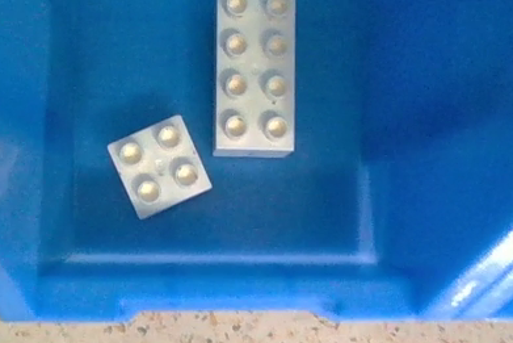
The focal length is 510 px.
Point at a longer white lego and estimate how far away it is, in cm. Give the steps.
Position in the image: (256, 20)
Edges: (217, 72), (294, 74)
Size in the image = sqrt((294 - 217)^2 + (74 - 72)^2) = 77 px
Physical size ≈ 3.1 cm
Depth = focal length * physical size / size in the image = 510 * 3.1 / 77 = 20.5 cm
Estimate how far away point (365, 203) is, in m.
0.224
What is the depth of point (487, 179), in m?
0.143
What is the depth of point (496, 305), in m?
0.165
